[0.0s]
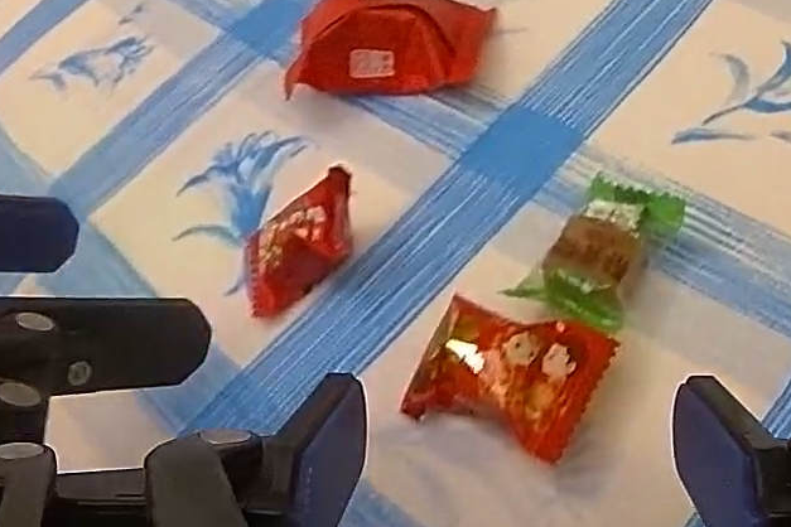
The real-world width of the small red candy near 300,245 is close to 0.02 m.
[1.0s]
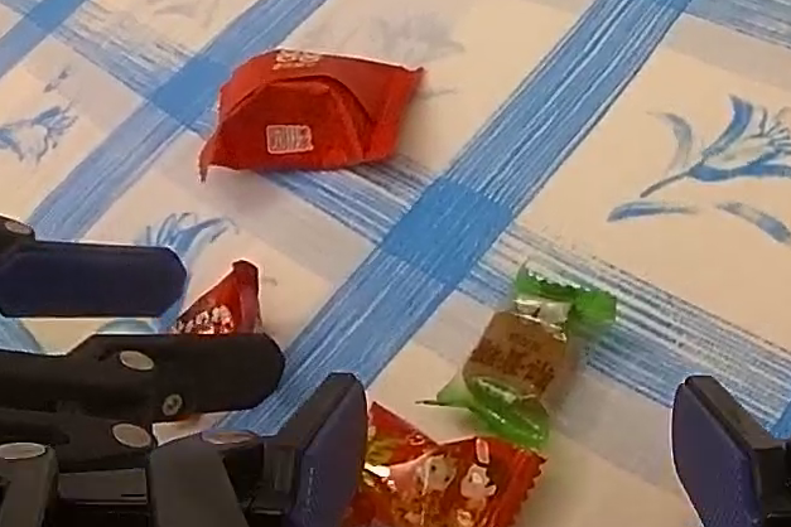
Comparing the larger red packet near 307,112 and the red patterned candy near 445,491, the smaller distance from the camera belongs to the red patterned candy.
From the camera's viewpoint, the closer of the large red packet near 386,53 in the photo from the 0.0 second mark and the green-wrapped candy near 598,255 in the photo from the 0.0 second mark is the green-wrapped candy.
